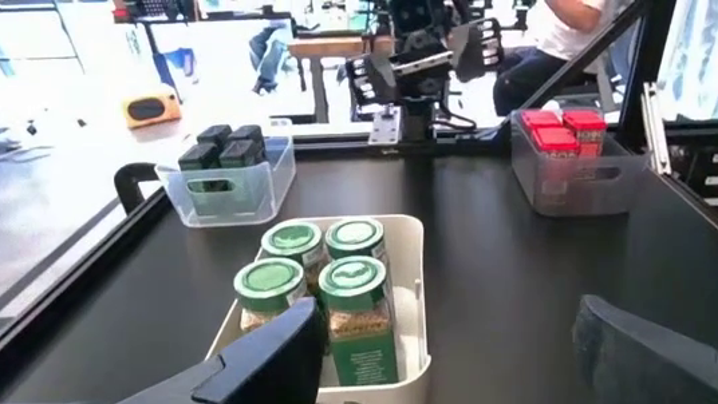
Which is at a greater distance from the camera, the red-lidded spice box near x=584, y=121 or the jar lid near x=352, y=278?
The red-lidded spice box
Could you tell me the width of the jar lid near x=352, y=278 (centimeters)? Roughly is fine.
4 cm
